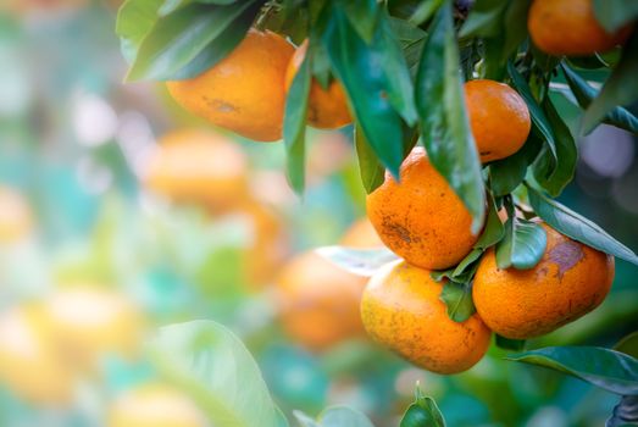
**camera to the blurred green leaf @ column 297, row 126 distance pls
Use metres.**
0.576 metres

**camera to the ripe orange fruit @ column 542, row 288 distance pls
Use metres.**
0.671 metres

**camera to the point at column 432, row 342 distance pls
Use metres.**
0.705 metres

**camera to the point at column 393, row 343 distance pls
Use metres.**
0.717 metres

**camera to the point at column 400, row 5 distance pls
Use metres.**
0.644 metres

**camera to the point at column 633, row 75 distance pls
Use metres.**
0.568 metres

